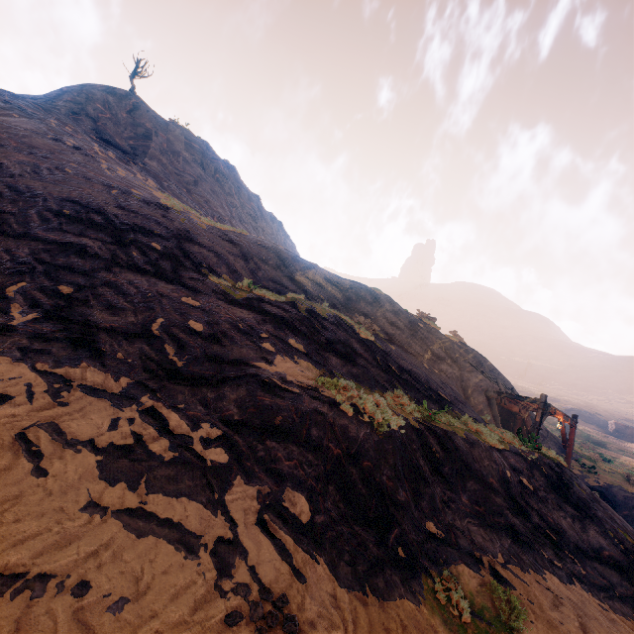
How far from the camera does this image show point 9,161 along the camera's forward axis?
12.3 meters

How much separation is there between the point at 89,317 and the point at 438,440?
313 inches

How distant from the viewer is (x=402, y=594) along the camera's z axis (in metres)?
4.07

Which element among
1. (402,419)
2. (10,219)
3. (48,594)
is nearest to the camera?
(48,594)

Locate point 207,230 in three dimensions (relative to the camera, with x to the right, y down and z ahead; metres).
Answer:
(-4.77, -3.77, 13.80)

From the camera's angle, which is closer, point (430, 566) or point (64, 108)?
point (430, 566)

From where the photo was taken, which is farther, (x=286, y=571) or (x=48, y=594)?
(x=286, y=571)

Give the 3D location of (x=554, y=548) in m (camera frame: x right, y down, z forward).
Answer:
(4.95, 4.82, 6.61)

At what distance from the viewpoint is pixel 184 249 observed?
1138 cm

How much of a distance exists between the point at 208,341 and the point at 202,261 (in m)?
5.25

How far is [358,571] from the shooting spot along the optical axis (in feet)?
13.3

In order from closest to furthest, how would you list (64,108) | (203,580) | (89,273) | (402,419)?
1. (203,580)
2. (402,419)
3. (89,273)
4. (64,108)

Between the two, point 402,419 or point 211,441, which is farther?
point 402,419

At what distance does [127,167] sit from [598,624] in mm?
26140

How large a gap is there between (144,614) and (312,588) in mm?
1739

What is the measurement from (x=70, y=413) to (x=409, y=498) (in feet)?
17.9

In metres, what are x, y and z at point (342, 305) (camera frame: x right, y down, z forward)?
(1.16, -0.52, 14.58)

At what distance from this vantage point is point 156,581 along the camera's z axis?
286cm

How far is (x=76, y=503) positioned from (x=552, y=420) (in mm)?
56195

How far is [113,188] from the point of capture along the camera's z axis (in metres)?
13.6

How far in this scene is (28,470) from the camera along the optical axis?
3352 millimetres

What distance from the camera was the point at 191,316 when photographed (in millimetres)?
7738

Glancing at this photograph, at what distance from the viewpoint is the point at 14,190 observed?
10.6 meters
